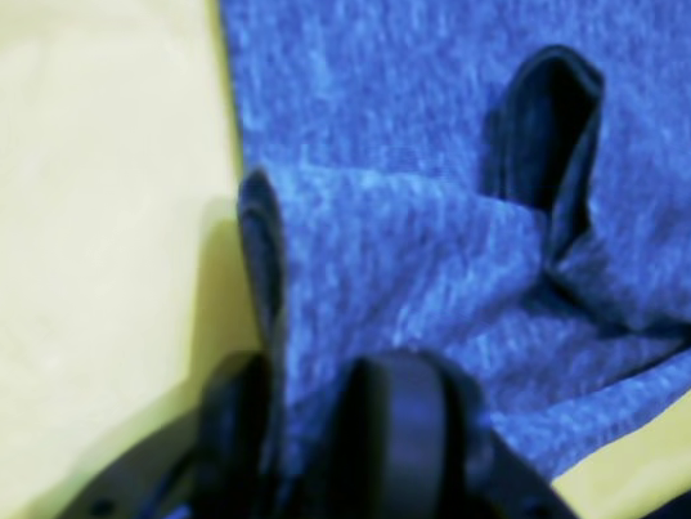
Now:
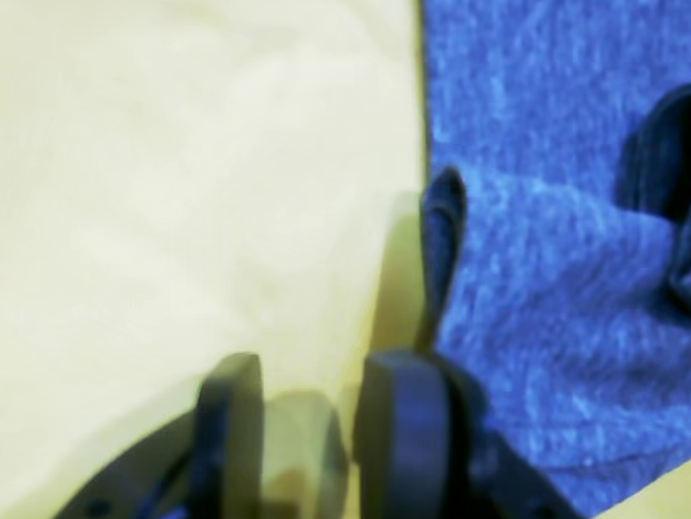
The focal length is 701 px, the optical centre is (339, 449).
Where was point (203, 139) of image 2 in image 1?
out of view
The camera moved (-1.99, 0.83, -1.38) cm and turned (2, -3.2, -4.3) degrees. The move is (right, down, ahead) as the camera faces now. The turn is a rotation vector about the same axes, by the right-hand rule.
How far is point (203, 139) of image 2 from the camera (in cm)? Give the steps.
Match in image 1: out of view, so can't triangulate
Estimated depth ≈ 11.4 cm
